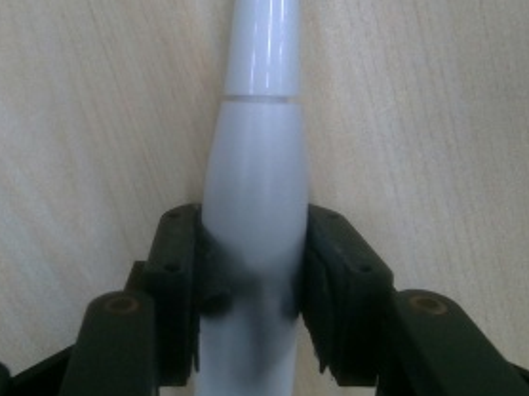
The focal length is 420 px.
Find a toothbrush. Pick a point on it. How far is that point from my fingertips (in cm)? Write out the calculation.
Where the fingertips would meet: at (243, 233), depth ≈ 11.2 cm
Toothbrush: at (257, 193), depth ≈ 8.1 cm
Forward = object depth - fingertip depth = 8.1 - 11.2 = -3.1 cm
Right of the fingertips ≈ 0.0 cm
Down from the fingertips ≈ -1.0 cm
Total distance = √(forward² + right² + down²) = √((-3.1)² + 0.0² + (-1.0)²) = 3.3 cm
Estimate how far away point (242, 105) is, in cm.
7.8
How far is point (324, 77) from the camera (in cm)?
9.8
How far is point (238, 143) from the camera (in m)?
0.08
